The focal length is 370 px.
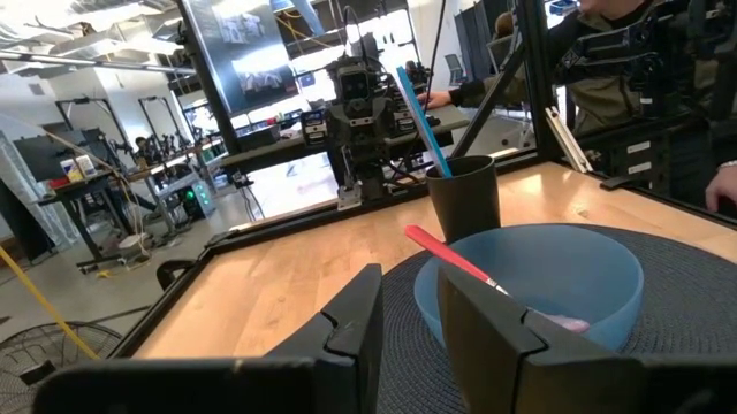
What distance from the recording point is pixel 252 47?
1358 millimetres

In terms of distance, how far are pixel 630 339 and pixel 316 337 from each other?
13.06 inches

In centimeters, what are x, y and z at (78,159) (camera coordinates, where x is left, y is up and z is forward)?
(286.9, 50.6, 361.5)

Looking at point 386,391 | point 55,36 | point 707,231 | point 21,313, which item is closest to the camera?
point 386,391

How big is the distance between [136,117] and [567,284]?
5610mm

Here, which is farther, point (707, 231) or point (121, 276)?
point (121, 276)

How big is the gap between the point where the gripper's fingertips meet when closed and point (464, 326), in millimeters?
29

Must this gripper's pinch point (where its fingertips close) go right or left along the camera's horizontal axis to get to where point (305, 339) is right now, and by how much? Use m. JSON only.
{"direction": "left", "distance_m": 0.021}

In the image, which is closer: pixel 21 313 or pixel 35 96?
pixel 21 313

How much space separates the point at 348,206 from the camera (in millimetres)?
795

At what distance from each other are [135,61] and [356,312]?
5.923m

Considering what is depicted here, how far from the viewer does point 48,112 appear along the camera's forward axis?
4463mm

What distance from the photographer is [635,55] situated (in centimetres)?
72.1

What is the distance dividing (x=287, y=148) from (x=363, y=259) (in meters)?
0.719

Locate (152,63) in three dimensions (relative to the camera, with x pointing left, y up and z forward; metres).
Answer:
(2.885, 1.940, 4.867)

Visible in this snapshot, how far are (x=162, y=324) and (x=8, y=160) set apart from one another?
558.0cm

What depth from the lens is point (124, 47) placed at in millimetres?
4645

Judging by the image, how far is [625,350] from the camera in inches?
11.43

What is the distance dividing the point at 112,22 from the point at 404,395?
18.683 feet

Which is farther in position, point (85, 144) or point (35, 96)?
point (35, 96)

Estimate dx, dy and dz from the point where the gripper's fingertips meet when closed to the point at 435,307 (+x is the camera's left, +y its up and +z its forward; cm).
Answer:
(-4.6, -6.6, 21.8)

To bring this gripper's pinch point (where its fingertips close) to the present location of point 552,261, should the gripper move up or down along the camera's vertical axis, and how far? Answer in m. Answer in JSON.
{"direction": "down", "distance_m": 0.030}

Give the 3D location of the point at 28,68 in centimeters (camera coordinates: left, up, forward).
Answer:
(402.7, 167.3, 433.6)

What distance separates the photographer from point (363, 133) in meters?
0.588

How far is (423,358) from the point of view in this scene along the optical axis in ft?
1.137

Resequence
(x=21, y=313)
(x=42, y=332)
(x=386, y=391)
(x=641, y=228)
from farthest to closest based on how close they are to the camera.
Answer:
(x=21, y=313)
(x=42, y=332)
(x=641, y=228)
(x=386, y=391)

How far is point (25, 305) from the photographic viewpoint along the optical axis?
11.801ft
